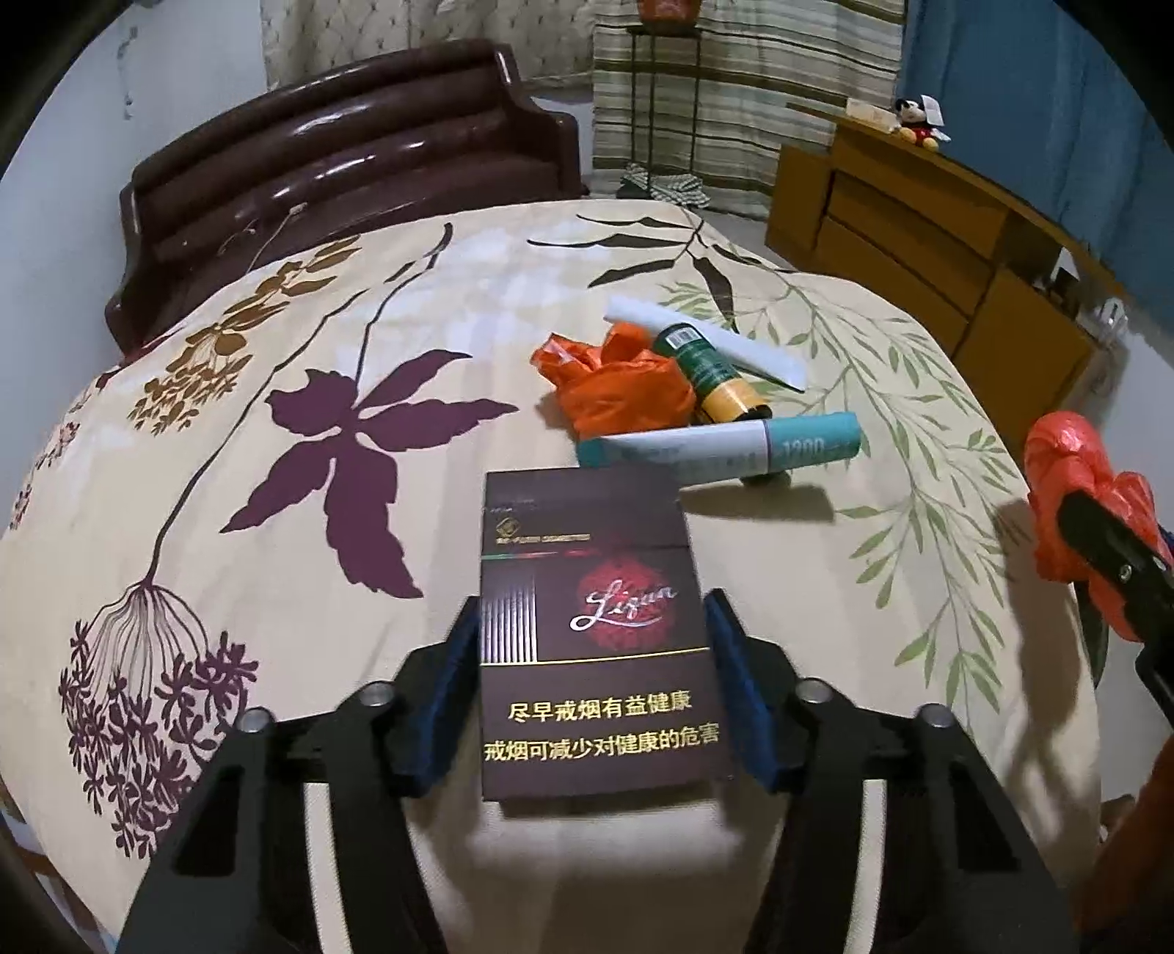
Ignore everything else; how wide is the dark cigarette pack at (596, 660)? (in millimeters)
51 mm
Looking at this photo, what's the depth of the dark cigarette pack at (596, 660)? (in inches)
3.7 in
